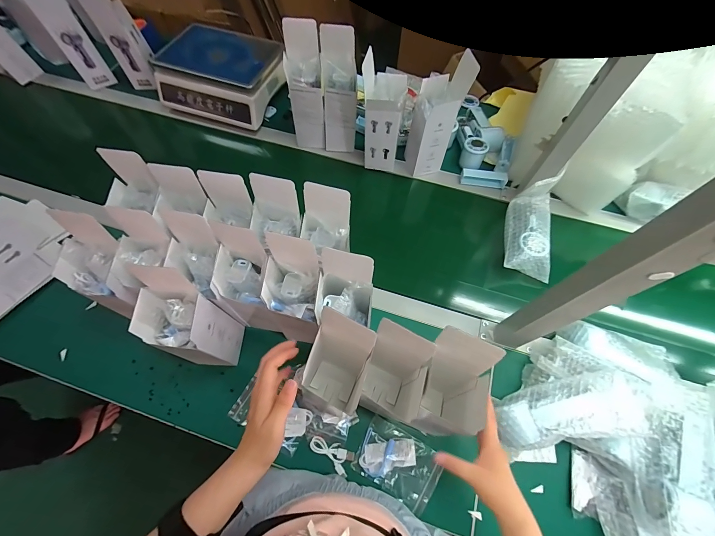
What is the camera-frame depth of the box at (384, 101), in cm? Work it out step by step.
Edge pixels: (371, 47), (374, 170)
Physical span parallel to the image plane ≈ 26.7 cm
Span in pixels = sqrt((374 - 371)^2 + (170 - 47)^2) = 123 px
Focal length ≈ 310 px
Distance from the camera = focal length * physical span / span in pixels = 310 * 26.7 / 123 = 67.3 cm
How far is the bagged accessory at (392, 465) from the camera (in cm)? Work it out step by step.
Edge pixels: (363, 440), (435, 489)
Physical span parallel to the image plane ≈ 13.6 cm
Span in pixels = sqrt((435 - 363)^2 + (489 - 440)^2) = 87 px
Distance from the camera = focal length * physical span / span in pixels = 310 * 13.6 / 87 = 48.5 cm
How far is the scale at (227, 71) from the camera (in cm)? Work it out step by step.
Edge pixels: (154, 56), (278, 89)
Physical span parallel to the image plane ≈ 33.3 cm
Span in pixels = sqrt((278 - 154)^2 + (89 - 56)^2) = 128 px
Distance from the camera = focal length * physical span / span in pixels = 310 * 33.3 / 128 = 80.6 cm
